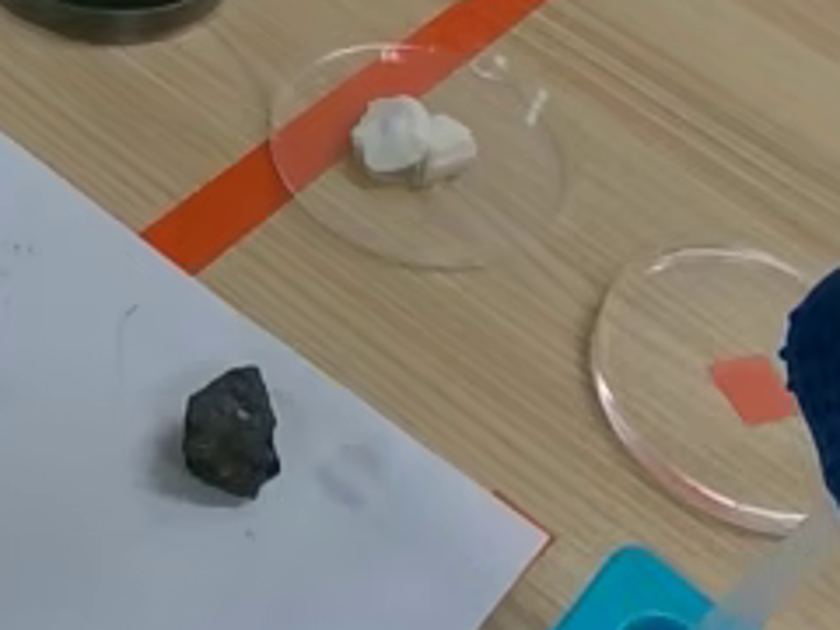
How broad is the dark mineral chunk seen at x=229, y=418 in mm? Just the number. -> 20
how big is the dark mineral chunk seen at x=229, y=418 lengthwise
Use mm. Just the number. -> 28
